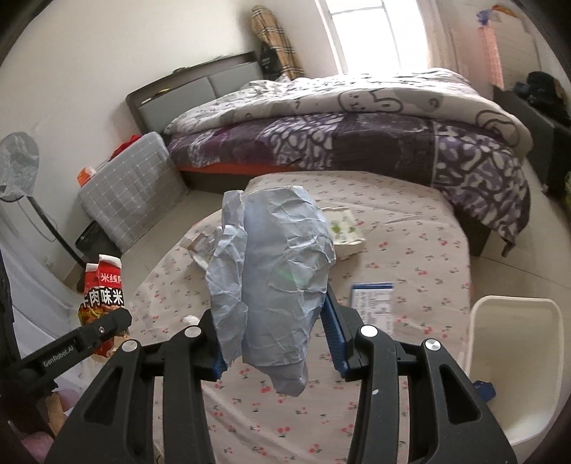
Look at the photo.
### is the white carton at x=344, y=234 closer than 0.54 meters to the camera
yes

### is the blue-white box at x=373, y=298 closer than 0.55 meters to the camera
yes

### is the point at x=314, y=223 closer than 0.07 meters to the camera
no

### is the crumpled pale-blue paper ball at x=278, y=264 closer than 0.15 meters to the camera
yes

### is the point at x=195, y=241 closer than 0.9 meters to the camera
yes

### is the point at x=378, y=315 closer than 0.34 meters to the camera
yes

